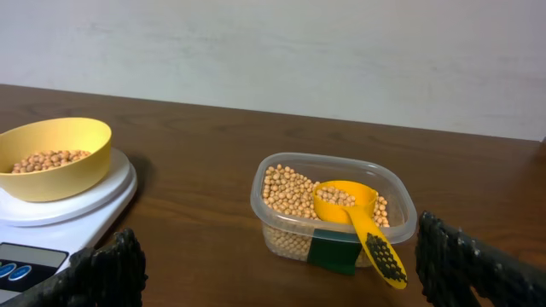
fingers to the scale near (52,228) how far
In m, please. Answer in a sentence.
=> The Euclidean distance from the gripper fingertips to the scale is 0.284 m.
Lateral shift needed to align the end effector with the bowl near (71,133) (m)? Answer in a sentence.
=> The lateral shift required before the jaws line up with the bowl near (71,133) is 0.251 m to the left.
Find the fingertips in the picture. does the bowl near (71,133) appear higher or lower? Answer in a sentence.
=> The bowl near (71,133) is higher in the picture.
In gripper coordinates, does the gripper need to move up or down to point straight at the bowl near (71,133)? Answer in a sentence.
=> In the gripper's frame, pointing straight at the bowl near (71,133) requires the gripper to move down.
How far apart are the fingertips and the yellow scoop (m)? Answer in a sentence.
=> Right now, the yellow scoop is 0.183 m from the gripper tips.
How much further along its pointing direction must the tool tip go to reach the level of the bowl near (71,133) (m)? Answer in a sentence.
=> In the gripper's forward direction, the gap from the tips to the bowl near (71,133) measures 0.248 m.
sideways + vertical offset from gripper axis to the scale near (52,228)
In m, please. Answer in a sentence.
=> Aligning the claw with the scale near (52,228) in the tool frame takes 0.218 m to the left and 0.112 m down.
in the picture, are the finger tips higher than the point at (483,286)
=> Yes.
